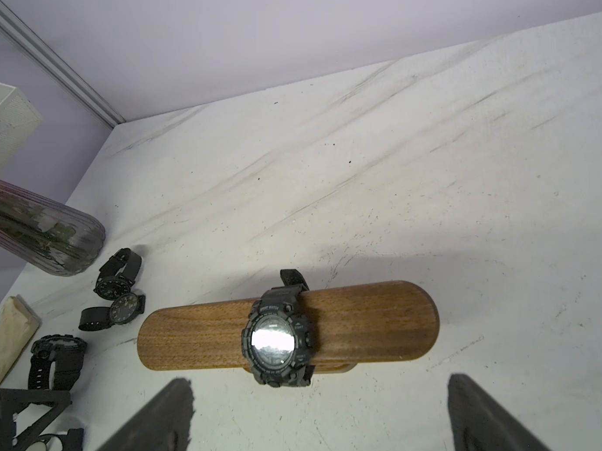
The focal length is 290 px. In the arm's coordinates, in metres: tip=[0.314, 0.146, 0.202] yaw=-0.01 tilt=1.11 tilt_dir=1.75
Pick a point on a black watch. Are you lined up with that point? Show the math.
Black watch: pixel (107, 286)
Going straight down, the gripper lands at: (399, 423)
Gap right in the picture ~ -0.367 m
Gap up in the picture ~ 0.151 m
Picture right, in the arm's axes = (cos(yaw), sin(yaw)) = (cos(-0.01), sin(-0.01)) = (1.000, -0.010)
Picture up, in the arm's axes = (-sin(yaw), cos(yaw)) = (0.010, 1.000)
Move = gap right * picture right + gap up * picture up = -0.367 * (1.000, -0.010) + 0.151 * (0.010, 1.000) = (-0.365, 0.155) m
New position = tip + move = (0.314, 0.146) + (-0.365, 0.155) = (-0.051, 0.301) m
Distance to move = sqrt((-0.365)**2 + 0.155**2) = 0.397 m
Lined up (within 0.02 m)? 0.397 >= 0.02, so no
